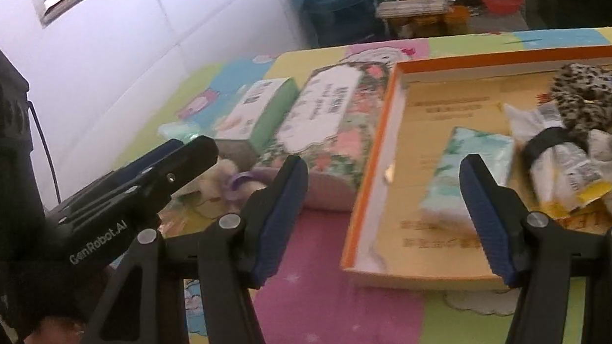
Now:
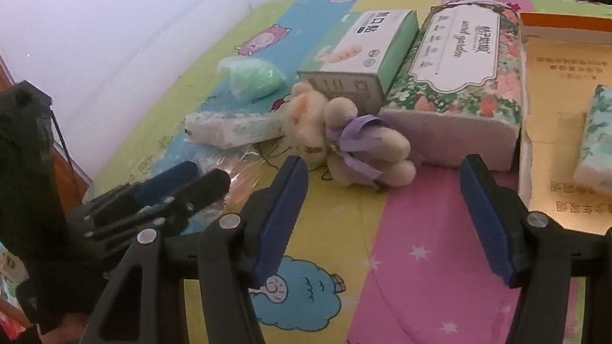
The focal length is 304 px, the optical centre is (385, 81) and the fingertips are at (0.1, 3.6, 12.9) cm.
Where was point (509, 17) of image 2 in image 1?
[373, 73]
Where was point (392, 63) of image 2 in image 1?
[264, 128]
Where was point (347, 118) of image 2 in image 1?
[228, 175]
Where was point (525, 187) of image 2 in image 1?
[372, 226]
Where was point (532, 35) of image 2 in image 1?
[413, 81]
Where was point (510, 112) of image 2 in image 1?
[340, 166]
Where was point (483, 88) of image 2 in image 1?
[323, 147]
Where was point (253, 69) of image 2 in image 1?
[181, 134]
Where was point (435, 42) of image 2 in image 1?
[300, 106]
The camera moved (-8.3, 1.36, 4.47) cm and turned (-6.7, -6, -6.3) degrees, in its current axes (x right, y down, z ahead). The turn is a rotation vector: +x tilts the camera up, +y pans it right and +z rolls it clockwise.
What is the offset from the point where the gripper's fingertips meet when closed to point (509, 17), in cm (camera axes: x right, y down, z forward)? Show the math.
In image 1: (373, 73)
Lens distortion: too large to triangulate
Depth by eye ≈ 23.5 cm
Right of the camera ≈ 10.4 cm
Down from the camera ≈ -5.4 cm
From the fingertips = (right, down, depth) - fingertips = (10.4, -5.4, 23.5) - (0.1, 3.6, 12.9) = (10.3, -9.0, 10.6) cm
Is that point where the fingertips would close? no
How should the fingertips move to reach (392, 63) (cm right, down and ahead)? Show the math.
In image 1: (264, 128)
Lens distortion: too large to triangulate
Depth by eye ≈ 20.5 cm
Right of the camera = (x - centre x) · depth / focal length = (392 - 385) · 20.5 / 304 = 0.5 cm
Down from the camera = (y - centre y) · depth / focal length = (63 - 81) · 20.5 / 304 = -1.2 cm
From the fingertips = (right, down, depth) - fingertips = (0.5, -1.2, 20.5) - (0.1, 3.6, 12.9) = (0.4, -4.8, 7.6) cm
Is that point where the fingertips would close? no
